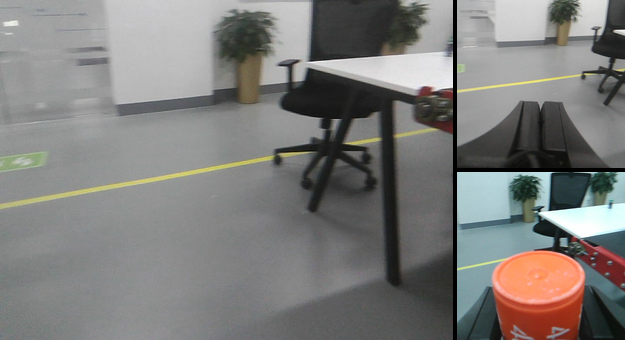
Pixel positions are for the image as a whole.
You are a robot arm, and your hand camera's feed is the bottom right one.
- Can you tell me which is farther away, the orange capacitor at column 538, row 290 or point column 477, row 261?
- Point column 477, row 261
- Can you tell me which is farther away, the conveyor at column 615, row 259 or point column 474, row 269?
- Point column 474, row 269
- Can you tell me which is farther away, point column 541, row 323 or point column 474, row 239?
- Point column 474, row 239
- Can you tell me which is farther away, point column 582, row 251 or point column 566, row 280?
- Point column 582, row 251
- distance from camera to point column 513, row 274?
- Roughly 0.087 m
